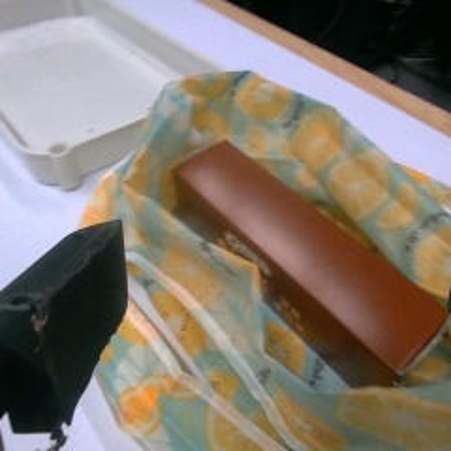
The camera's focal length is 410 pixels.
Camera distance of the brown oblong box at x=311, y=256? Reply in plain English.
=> Roughly 23.4 cm.
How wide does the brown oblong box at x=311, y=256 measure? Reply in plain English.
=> Around 6.3 cm, I'd say.
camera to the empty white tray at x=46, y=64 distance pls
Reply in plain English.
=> Looks like 46.5 cm.
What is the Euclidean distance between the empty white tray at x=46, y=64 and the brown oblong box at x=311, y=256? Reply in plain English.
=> Around 40.6 cm.
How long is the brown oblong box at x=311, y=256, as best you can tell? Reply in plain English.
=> Roughly 18.1 cm at its longest.
